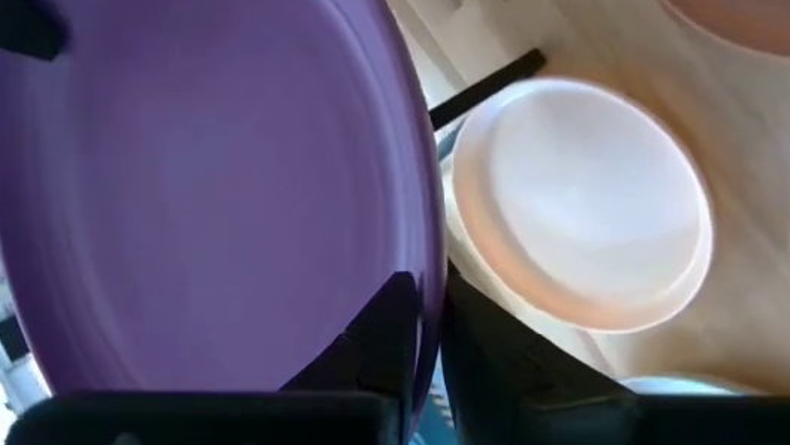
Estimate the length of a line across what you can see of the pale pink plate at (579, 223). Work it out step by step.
Actual size ≈ 18.3 cm
Edge pixels: (464, 124), (700, 285)
Size in the image = sqrt((700 - 464)^2 + (285 - 124)^2) = 286 px
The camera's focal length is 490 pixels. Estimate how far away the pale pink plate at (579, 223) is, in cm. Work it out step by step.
Distance = focal length * actual size / size in the image = 490 * 18.3 / 286 = 31.4 cm
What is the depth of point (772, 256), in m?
0.26
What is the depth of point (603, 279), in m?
0.35
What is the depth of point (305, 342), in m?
0.14
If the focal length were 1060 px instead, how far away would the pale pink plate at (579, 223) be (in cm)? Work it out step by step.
Distance = focal length * actual size / size in the image = 1060 * 18.3 / 286 = 67.8 cm
